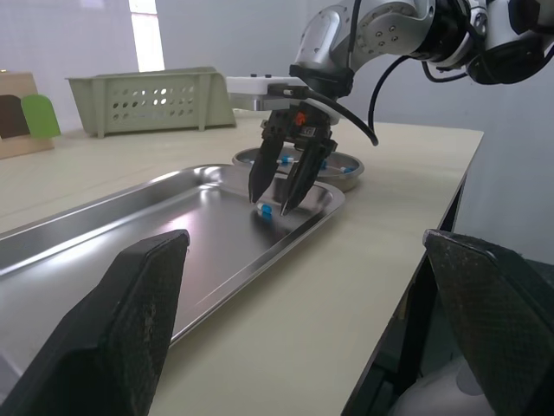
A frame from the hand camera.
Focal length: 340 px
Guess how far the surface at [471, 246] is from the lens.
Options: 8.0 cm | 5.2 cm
8.0 cm
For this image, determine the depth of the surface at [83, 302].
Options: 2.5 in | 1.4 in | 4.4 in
2.5 in
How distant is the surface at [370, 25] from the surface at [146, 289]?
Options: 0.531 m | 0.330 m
0.330 m
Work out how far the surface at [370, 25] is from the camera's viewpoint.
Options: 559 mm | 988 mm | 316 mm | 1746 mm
316 mm
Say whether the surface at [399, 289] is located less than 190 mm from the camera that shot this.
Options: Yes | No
No
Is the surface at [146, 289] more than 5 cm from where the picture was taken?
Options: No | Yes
Yes
